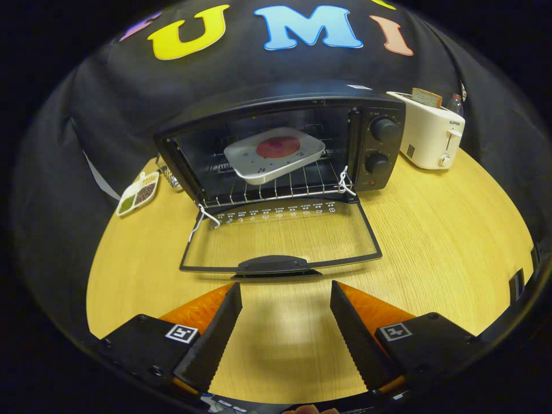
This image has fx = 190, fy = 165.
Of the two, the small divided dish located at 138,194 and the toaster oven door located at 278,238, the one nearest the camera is the toaster oven door.
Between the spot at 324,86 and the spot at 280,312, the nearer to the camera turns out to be the spot at 280,312.
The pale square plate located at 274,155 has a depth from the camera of 29.1 cm.
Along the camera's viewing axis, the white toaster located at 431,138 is 25.4 cm out.
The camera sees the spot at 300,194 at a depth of 26.1 cm.
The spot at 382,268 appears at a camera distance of 20.6 cm.
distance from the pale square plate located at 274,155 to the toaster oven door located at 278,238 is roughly 14.9 cm
